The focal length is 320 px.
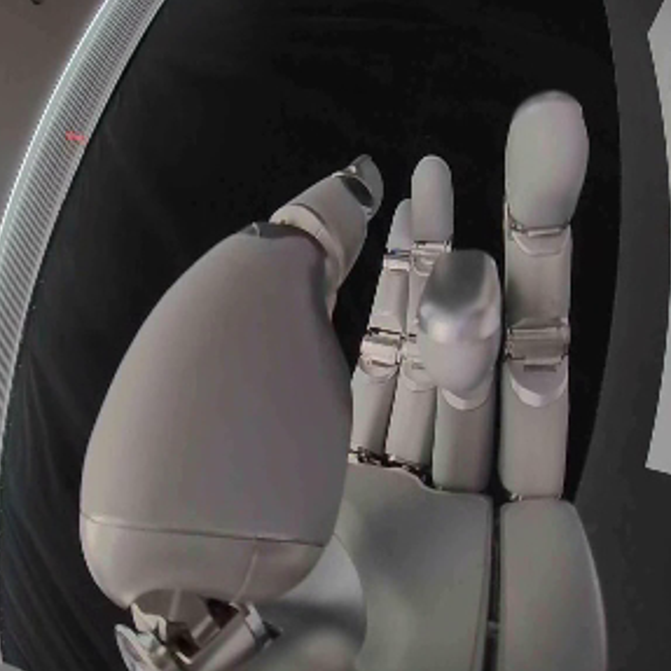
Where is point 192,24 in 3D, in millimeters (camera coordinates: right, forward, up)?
(-537, 870, 917)

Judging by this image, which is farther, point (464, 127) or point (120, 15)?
point (120, 15)

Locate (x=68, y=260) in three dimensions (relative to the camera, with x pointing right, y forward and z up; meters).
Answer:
(-0.997, 0.917, 0.189)

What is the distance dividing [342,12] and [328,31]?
0.065 m

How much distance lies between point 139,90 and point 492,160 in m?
1.230

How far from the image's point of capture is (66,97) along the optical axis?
33.47 inches

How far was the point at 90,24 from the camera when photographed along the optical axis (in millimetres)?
812

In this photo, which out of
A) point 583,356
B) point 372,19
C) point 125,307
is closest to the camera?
point 583,356

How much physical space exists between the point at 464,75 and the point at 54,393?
1453mm

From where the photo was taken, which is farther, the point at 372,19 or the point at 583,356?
the point at 372,19

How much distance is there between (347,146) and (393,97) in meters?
0.140

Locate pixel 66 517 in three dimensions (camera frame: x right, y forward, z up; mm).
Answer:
(-867, 768, -522)

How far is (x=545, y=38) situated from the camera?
49.3cm

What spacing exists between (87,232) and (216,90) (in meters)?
0.626

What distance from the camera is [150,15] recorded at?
0.981 m

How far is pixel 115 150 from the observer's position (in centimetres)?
90.5

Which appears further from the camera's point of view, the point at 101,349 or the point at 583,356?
the point at 101,349

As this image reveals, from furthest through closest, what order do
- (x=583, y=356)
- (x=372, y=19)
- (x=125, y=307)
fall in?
1. (x=125, y=307)
2. (x=372, y=19)
3. (x=583, y=356)

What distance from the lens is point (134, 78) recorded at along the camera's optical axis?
3.100ft

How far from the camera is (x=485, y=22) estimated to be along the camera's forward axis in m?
0.542

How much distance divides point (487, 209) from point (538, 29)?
419 millimetres

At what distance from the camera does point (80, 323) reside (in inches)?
33.34

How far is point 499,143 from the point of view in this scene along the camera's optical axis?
52.4 centimetres
